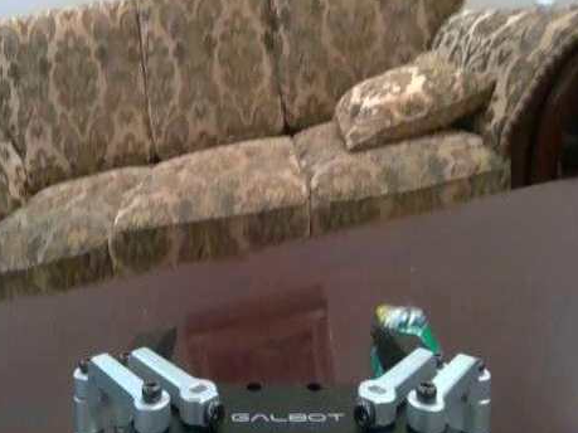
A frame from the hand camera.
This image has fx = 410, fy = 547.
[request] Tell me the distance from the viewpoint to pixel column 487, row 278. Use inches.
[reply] 23.1 inches
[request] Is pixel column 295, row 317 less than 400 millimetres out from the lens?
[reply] no
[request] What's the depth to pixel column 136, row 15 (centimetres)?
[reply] 161.7 centimetres
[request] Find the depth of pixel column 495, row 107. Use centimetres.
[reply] 118.9 centimetres
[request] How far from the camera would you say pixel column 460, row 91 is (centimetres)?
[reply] 124.8 centimetres
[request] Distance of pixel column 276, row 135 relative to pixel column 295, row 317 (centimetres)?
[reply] 113.4 centimetres
